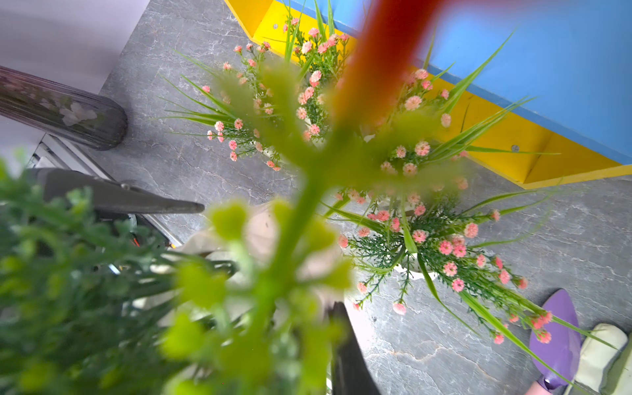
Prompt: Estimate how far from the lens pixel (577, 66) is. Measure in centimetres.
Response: 18.4

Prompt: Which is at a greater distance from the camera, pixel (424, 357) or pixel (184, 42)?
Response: pixel (184, 42)

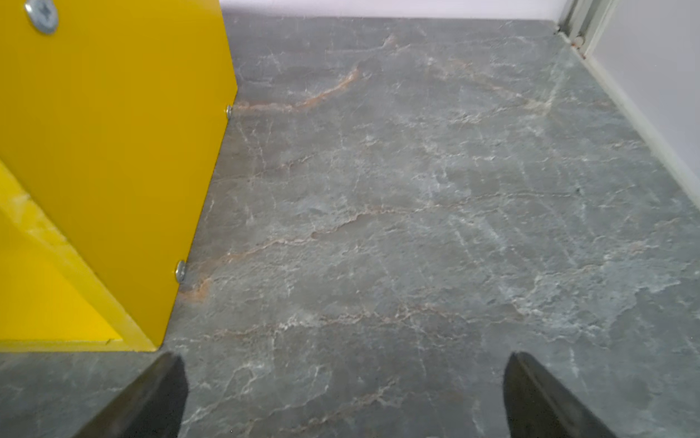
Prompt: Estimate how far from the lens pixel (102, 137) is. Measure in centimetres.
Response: 12.6

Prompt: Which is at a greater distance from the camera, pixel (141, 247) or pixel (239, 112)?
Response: pixel (239, 112)

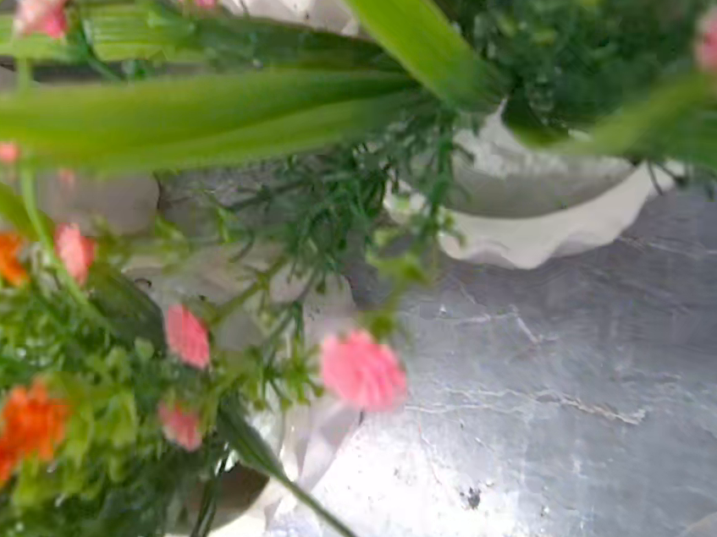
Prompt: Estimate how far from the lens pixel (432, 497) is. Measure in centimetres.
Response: 22.1

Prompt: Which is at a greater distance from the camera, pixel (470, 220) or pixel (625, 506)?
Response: pixel (625, 506)

